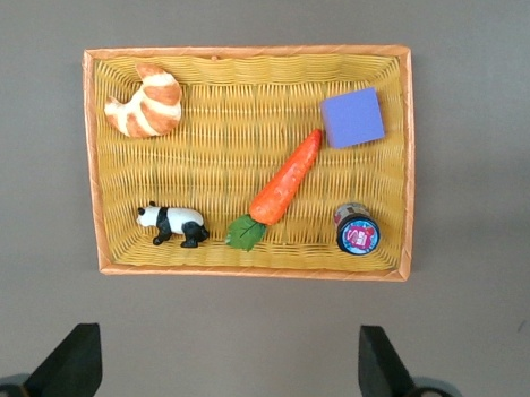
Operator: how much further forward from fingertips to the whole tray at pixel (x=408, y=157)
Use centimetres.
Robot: 35.8
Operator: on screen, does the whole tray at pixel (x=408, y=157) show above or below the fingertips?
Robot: above
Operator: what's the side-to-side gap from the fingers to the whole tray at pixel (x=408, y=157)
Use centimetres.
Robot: right: 18.7
